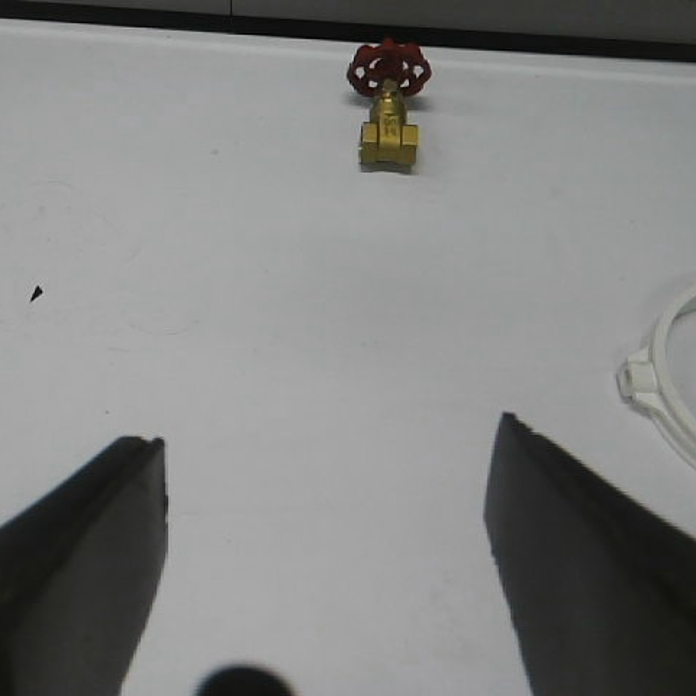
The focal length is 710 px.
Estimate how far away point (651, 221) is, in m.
0.436
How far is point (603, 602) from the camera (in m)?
0.083
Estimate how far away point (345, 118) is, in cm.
47.3
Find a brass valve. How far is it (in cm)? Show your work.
Pixel: (392, 71)
Edges: (382, 161), (390, 39)
Size in the image = √((390 − 382)² + (161 − 39)²) = 122 px
True size ≈ 7.5 cm
Depth = focal length × true size / size in the image = 710 × 7.5 / 122 = 43.6 cm
